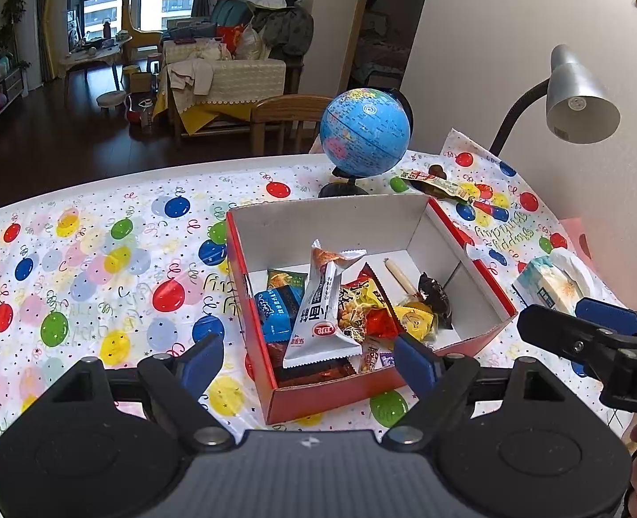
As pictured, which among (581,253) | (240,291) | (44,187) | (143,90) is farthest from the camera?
(143,90)

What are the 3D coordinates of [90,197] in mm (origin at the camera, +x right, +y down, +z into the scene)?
(-403, -109, 479)

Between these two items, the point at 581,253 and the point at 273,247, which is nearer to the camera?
the point at 273,247

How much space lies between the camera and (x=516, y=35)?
64.1 cm

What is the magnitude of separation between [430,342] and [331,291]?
0.189 metres

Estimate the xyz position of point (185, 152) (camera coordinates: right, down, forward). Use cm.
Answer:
(-84.9, -68.4, 192.9)

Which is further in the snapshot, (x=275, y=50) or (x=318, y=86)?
(x=318, y=86)

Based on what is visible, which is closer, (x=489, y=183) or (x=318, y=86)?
(x=489, y=183)

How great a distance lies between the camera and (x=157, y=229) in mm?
460

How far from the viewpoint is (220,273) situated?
0.426 meters

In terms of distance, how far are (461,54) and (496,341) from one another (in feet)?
2.959

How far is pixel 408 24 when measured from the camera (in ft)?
11.972

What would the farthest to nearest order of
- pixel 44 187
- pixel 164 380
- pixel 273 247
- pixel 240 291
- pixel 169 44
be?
pixel 169 44 → pixel 44 187 → pixel 273 247 → pixel 240 291 → pixel 164 380

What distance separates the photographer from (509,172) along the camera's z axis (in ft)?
2.081

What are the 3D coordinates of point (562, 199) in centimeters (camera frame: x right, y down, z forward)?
(62.3, -15.1, 66.8)

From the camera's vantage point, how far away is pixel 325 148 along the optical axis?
1.578ft

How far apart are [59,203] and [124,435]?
606 mm

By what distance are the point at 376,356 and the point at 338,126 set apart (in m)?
0.308

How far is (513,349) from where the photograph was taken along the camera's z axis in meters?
0.417

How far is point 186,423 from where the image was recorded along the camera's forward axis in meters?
0.062

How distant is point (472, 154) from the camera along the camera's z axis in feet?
2.250

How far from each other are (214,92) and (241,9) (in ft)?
4.878

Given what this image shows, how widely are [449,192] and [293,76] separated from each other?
65.98 inches
